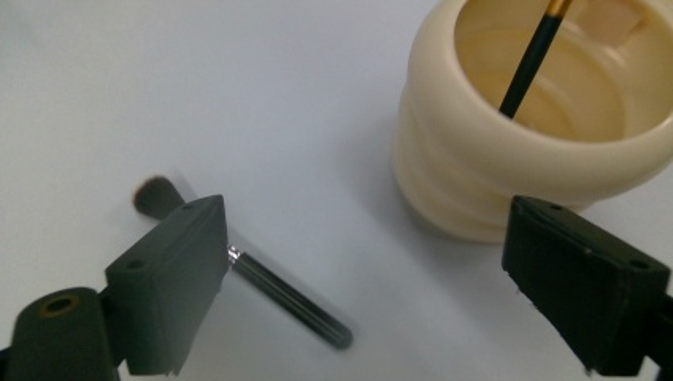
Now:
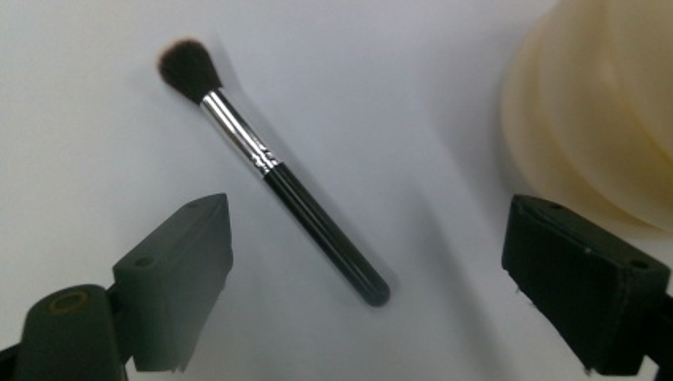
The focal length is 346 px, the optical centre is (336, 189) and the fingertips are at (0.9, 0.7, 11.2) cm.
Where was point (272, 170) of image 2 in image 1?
[237, 260]
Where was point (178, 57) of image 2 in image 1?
[148, 191]
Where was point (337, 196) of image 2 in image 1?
[293, 268]
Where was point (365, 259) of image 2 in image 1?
[326, 311]
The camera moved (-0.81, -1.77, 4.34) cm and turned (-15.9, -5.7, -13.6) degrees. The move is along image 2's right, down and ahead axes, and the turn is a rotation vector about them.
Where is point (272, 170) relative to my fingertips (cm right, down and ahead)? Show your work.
Match in image 1: (237, 260)
Lens distortion: small
Corrected for the turn = (237, 260) rotated by (15.9, 5.7, 13.6) degrees = (272, 143)
Shift in y = 143 − 170 = -27 px
Pixels from centre = 143 − 189 = -46 px
Depth = (focal length × move down − pixels from centre × move ahead) / shift = (346 × (-1.77) − (-46) × 4.34) / (-27) = (-612.42 − (-199.64)) / (-27) = -412.78 / (-27) = 15.3 cm
Right of the camera = (x − centre x) × depth / focal length = (272 − 336) × 15.3 / 346 = -2.8 cm
Down from the camera = (y − centre y) × depth / focal length = (170 − 189) × 15.3 / 346 = -0.8 cm
Offset = (right, down, depth) − fingertips = (-2.8, -0.8, 15.3) − (0.9, 0.7, 11.2) = (-3.7, -1.5, 4.1) cm
Would closing now pinch that exact spot? no
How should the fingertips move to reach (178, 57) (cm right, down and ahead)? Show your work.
Match in image 1: (148, 191)
Lens distortion: small
Corrected for the turn = (148, 191) rotated by (15.9, 5.7, 13.6) degrees = (198, 54)
Shift in x = 198 − 178 = 20 px
Pixels from centre = 198 − 336 = -138 px
Depth = (focal length × move right − pixels from centre × move ahead) / shift = (346 × (-0.81) − (-138) × 4.34) / 20 = (-280.26 − (-598.92)) / 20 = 318.66 / 20 = 15.9 cm
Right of the camera = (x − centre x) × depth / focal length = (178 − 336) × 15.9 / 346 = -7.3 cm
Down from the camera = (y − centre y) × depth / focal length = (57 − 189) × 15.9 / 346 = -6.1 cm
Offset = (right, down, depth) − fingertips = (-7.3, -6.1, 15.9) − (0.9, 0.7, 11.2) = (-8.2, -6.8, 4.7) cm
Would closing now pinch that exact spot? no
